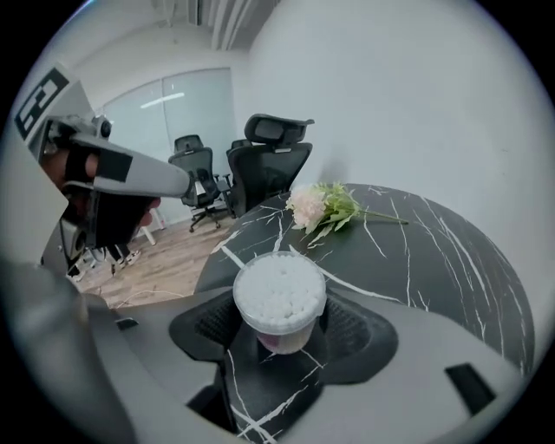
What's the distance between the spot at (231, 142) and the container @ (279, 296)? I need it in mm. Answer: 2489mm.
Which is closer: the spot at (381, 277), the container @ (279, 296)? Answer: The container @ (279, 296).
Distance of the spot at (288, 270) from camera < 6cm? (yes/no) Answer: No.
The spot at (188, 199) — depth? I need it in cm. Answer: 154cm.
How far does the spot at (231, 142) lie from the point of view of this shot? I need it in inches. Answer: 76in.
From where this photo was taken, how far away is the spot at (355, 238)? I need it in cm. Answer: 23cm.
